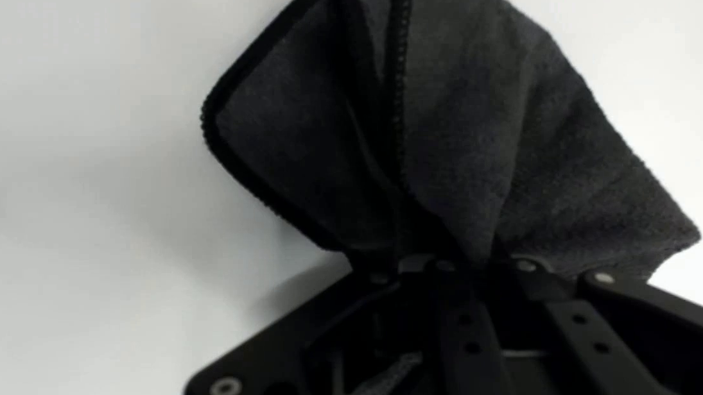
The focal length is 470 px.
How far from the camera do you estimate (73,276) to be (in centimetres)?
19.0

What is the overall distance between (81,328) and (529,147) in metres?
0.184

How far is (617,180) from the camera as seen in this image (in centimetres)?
15.3

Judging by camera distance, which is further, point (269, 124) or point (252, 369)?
point (269, 124)

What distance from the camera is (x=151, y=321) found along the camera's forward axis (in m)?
0.191

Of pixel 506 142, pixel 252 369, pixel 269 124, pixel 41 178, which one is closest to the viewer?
pixel 252 369

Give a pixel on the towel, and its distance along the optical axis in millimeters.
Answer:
(456, 102), 142 millimeters

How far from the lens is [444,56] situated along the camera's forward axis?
0.143 m

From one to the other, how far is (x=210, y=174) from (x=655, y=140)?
171 millimetres

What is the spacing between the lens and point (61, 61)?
0.588ft

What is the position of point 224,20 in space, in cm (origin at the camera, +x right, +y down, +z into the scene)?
(-4.7, -6.5, 17.5)

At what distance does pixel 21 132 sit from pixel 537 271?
18.9cm

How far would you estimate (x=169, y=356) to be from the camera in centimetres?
19.3

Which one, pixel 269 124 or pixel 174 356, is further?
pixel 174 356

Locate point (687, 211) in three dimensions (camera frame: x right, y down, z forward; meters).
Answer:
(0.131, 0.006, 0.179)

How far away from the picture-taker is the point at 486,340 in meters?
0.090

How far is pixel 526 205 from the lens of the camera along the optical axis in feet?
0.487

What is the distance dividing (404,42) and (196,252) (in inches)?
4.43
